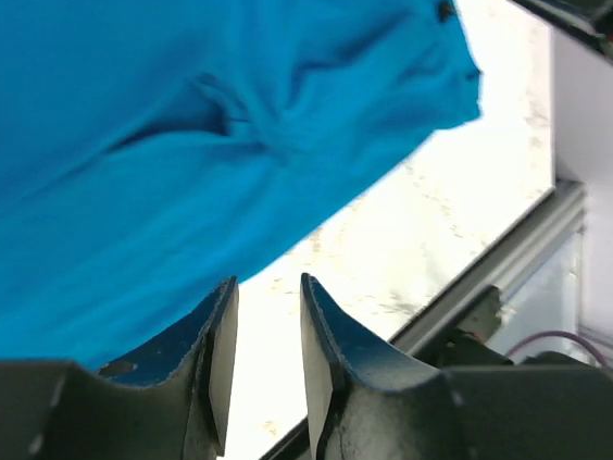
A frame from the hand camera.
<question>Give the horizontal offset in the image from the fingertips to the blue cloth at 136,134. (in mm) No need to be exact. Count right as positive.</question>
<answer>-72</answer>
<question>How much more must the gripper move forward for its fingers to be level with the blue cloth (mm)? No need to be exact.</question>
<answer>110</answer>
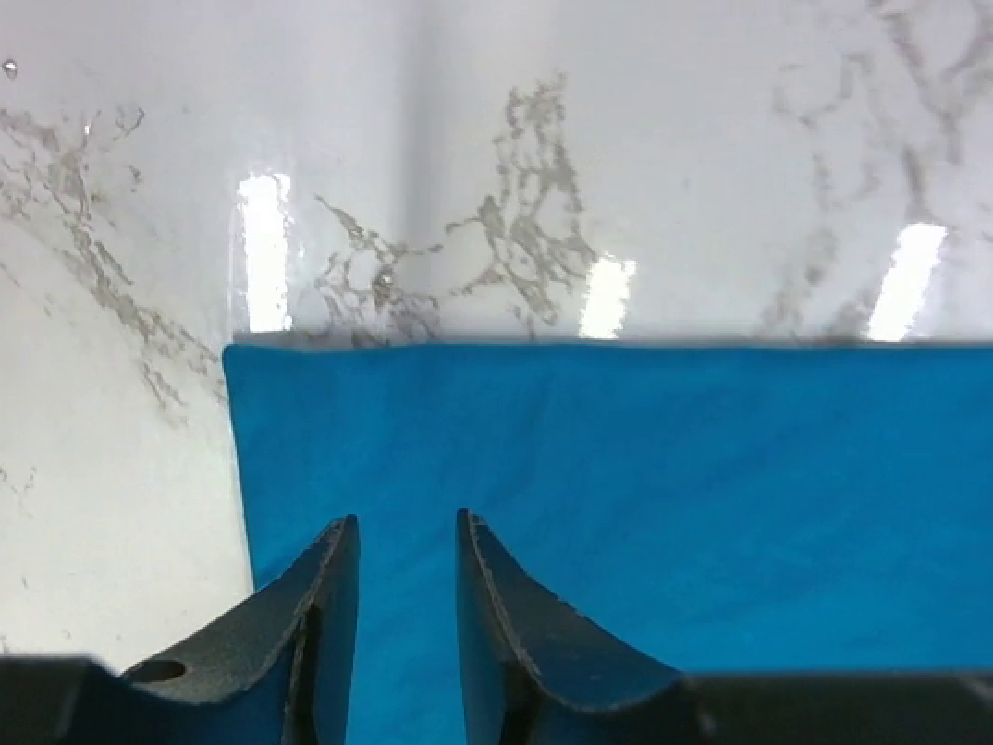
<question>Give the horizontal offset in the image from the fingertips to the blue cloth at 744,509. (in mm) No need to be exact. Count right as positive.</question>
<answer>+91</answer>
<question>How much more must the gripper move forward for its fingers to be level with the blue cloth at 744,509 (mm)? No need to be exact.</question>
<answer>28</answer>
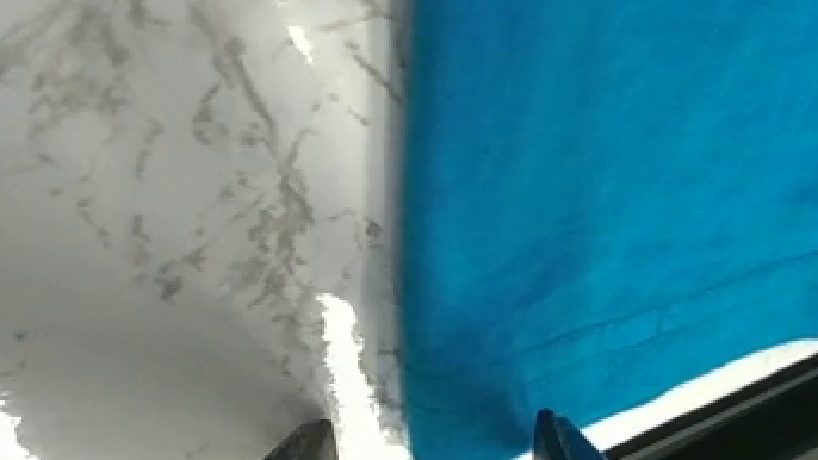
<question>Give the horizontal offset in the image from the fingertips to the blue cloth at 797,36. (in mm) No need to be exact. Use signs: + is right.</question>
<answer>+56</answer>
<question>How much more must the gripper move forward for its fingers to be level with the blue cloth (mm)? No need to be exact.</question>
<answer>42</answer>
